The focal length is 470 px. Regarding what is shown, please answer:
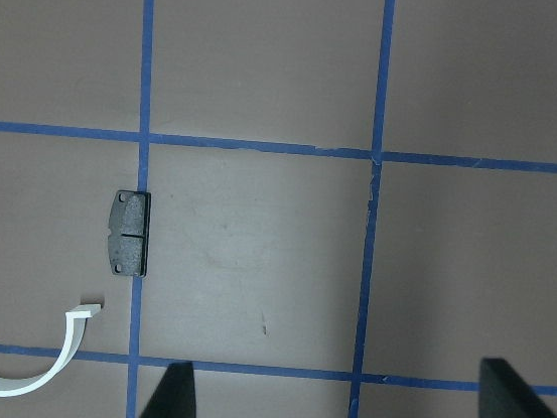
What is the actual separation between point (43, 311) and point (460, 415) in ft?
1.53

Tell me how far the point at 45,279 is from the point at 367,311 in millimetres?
345

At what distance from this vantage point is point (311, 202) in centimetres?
48.7

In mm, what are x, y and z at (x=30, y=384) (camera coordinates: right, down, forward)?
(-260, 184, 504)

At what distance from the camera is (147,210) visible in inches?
19.30

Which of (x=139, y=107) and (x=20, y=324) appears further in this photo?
(x=20, y=324)

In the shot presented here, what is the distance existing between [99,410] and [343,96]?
0.43m

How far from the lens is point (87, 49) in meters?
0.48

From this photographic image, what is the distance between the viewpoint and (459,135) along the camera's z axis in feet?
1.55

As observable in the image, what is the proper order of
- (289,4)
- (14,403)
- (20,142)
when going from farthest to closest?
(14,403)
(20,142)
(289,4)

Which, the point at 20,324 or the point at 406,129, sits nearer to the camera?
the point at 406,129

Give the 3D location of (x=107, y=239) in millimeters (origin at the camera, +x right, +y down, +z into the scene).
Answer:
(-181, 32, 502)

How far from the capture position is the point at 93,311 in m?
0.49

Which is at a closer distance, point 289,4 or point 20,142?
point 289,4

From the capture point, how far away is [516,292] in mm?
487

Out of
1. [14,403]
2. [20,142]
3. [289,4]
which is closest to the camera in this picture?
[289,4]

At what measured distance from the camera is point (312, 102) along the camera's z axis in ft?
1.56

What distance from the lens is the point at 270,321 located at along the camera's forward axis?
50.4 centimetres

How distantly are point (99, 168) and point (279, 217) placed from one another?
19.4 centimetres

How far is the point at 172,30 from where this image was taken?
0.47 metres

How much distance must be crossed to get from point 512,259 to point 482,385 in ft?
1.28

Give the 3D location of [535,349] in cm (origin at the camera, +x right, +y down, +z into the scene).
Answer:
(27.6, 15.1, 49.3)

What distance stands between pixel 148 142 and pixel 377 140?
0.775 ft
